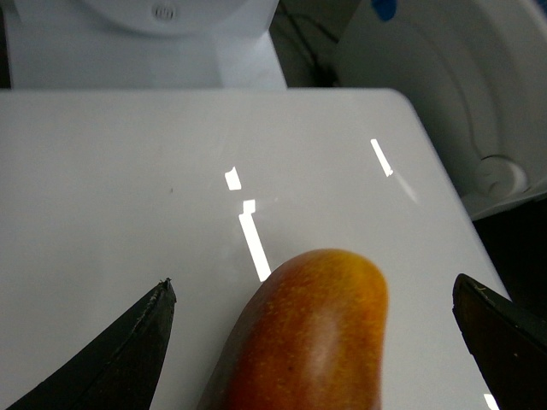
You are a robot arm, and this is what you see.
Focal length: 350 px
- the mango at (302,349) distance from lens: 11.6 cm.
